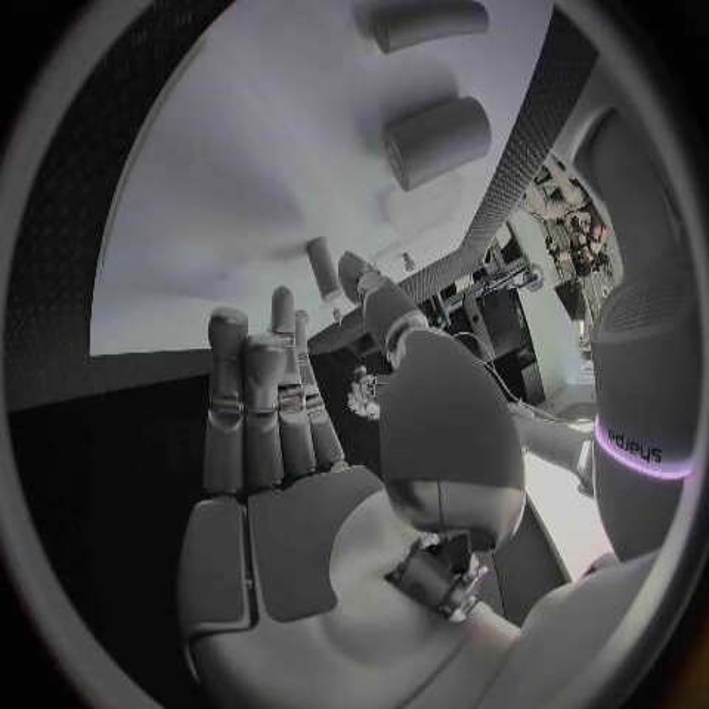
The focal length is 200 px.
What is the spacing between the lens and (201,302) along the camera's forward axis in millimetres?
145

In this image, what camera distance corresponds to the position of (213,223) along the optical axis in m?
0.091

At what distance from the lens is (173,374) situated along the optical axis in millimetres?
241

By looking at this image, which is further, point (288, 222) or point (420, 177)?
point (288, 222)

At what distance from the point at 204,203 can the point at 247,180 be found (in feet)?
0.082

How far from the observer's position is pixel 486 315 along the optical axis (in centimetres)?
102.8

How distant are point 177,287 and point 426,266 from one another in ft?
1.257

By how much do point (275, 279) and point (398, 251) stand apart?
149 millimetres

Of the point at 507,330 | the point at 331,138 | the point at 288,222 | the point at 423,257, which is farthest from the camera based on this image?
the point at 507,330

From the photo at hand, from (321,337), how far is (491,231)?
17.60 inches

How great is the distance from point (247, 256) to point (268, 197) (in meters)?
0.047

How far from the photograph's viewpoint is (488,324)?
3.359ft

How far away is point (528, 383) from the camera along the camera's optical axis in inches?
94.46

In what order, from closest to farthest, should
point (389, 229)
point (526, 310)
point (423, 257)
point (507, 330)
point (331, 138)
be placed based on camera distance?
point (331, 138), point (389, 229), point (423, 257), point (507, 330), point (526, 310)

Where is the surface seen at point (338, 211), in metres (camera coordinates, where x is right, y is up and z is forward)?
(-0.008, 0.086, 0.137)

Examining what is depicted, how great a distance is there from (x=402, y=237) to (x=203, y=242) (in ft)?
0.641

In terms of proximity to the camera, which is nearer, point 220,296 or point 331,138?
point 331,138

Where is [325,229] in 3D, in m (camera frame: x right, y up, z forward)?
(-0.019, 0.081, 0.150)

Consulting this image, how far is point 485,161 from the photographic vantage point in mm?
126

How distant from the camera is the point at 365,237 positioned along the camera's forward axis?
184 mm

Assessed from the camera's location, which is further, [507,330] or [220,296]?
[507,330]

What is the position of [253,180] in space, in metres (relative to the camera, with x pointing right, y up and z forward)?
(-0.051, 0.074, 0.083)

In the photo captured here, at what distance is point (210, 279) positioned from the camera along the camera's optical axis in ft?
0.425
